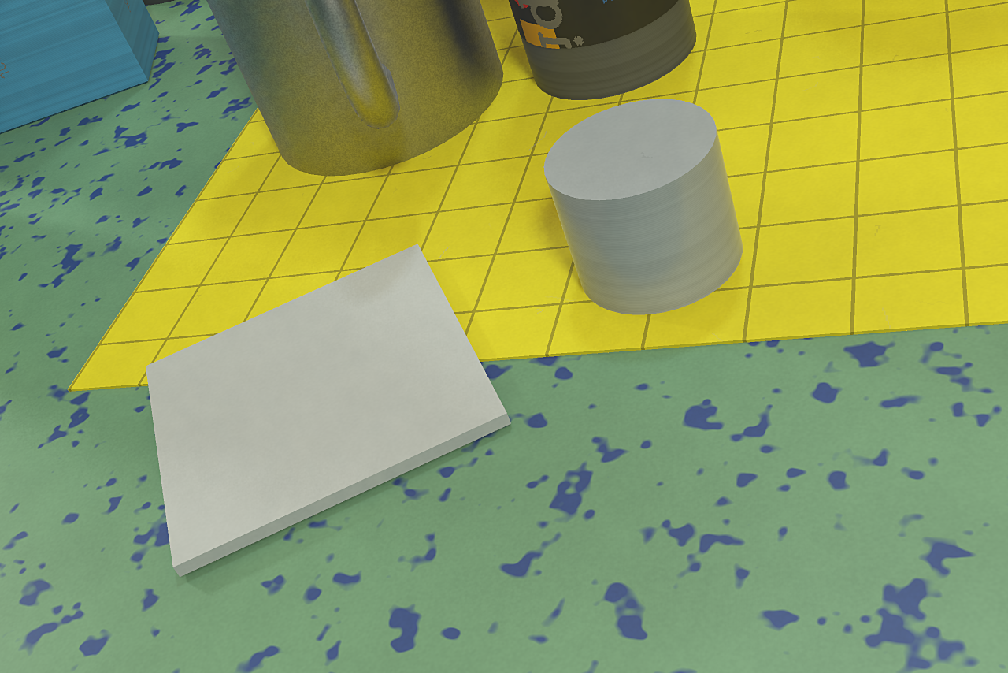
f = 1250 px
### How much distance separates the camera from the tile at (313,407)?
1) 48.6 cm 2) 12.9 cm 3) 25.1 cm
3

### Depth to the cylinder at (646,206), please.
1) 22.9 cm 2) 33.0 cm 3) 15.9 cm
1

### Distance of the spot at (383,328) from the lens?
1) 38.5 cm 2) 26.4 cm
2

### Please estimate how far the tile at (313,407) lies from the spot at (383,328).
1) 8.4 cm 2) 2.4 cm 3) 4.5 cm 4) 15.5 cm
2

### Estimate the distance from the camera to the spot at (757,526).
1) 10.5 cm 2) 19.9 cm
2

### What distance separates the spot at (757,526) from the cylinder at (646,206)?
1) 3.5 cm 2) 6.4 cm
2

